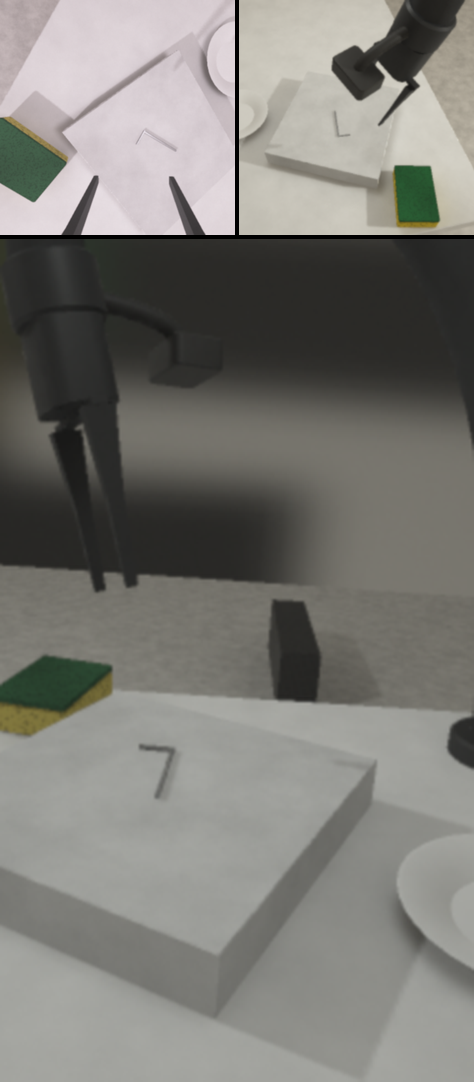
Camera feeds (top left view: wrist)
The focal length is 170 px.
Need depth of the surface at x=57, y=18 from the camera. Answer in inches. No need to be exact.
approximately 11 inches

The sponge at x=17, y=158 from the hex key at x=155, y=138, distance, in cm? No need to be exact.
approximately 21 centimeters

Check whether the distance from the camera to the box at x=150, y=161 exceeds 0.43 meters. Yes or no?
no

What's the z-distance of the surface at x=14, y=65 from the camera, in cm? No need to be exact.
approximately 107 centimeters

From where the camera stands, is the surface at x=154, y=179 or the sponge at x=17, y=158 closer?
the sponge at x=17, y=158

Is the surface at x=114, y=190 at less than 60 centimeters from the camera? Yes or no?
yes

